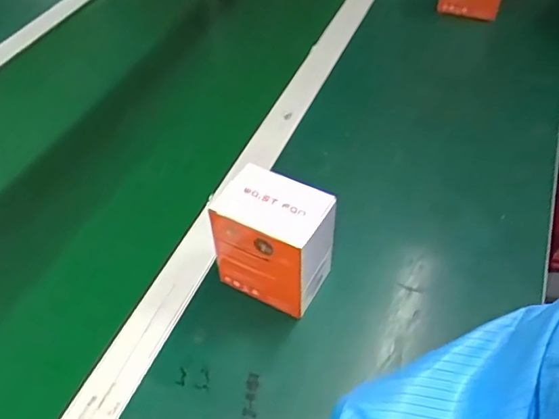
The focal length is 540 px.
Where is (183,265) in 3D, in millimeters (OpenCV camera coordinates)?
(-94, 55, 526)

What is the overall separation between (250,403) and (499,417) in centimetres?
21.0

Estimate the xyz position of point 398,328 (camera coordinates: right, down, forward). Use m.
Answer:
(0.103, 0.104, 0.469)

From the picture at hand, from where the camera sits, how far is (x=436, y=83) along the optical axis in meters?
0.928

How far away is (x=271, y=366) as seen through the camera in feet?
1.469

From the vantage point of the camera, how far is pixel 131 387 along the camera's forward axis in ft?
1.445

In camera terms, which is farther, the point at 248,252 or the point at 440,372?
the point at 248,252

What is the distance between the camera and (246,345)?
46.0 centimetres

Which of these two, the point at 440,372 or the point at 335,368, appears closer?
the point at 440,372

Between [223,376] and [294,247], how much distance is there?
13.0 centimetres

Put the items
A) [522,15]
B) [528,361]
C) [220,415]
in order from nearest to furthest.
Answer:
[528,361] → [220,415] → [522,15]

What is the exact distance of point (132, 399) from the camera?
0.432m

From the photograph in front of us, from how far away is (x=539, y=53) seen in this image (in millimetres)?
874

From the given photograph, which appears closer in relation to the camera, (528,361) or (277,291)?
(528,361)

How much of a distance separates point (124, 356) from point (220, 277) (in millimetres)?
107

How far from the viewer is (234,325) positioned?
1.554 feet

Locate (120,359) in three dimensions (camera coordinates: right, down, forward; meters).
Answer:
(-0.136, 0.128, 0.460)

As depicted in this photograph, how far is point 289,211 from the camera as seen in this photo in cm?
42.8

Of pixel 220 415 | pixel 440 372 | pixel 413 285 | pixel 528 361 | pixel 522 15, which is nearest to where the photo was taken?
pixel 528 361

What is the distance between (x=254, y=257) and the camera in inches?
17.47

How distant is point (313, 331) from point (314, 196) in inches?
4.85

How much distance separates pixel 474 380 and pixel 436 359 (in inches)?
0.90
